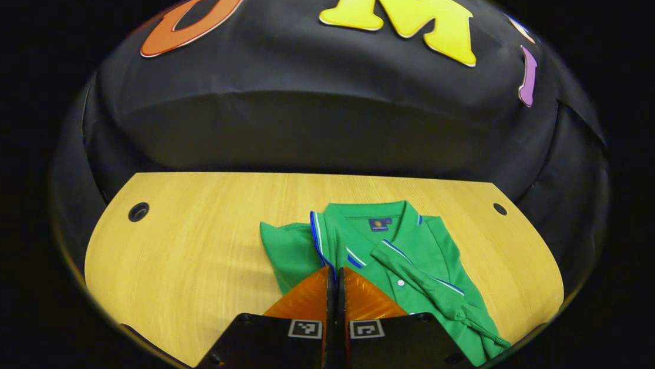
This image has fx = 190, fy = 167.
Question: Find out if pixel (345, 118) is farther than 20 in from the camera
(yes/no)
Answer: No

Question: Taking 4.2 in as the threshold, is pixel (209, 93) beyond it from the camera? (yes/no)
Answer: Yes

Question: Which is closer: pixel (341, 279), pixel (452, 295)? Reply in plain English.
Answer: Looking at pixel (341, 279) and pixel (452, 295), what sits nearer the lens is pixel (341, 279).

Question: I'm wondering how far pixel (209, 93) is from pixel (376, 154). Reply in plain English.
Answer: The estimated distance from pixel (209, 93) to pixel (376, 154) is 14.6 in.

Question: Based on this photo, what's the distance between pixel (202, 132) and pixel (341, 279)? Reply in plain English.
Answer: distance from pixel (202, 132) to pixel (341, 279) is roughly 15.0 in

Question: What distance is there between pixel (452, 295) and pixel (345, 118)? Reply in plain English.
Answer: Straight-line distance, pixel (452, 295) to pixel (345, 118): 14.2 in.

